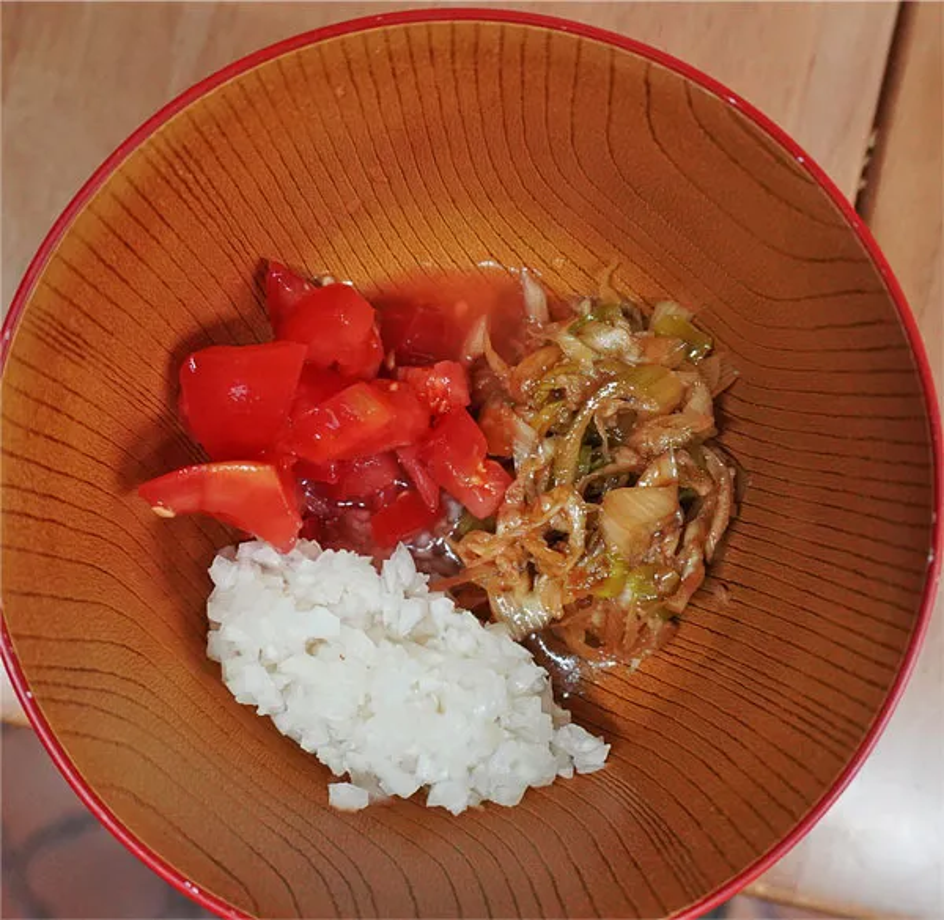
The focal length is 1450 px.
### width of the food in bowl? I need it in m. No need to be exact. Number only.
0.13

### wondering how long the diced tomato at (230, 499) is
I need it in m. No need to be exact. Number only.
0.03

### Tell me how far into the scene the food in bowl sits, measured from the camera. I need it in m. No need to be exact. Number only.
0.32

### Depth reading at the diced tomato at (230, 499)? I need it in m. No need to be exact. Number only.
0.30

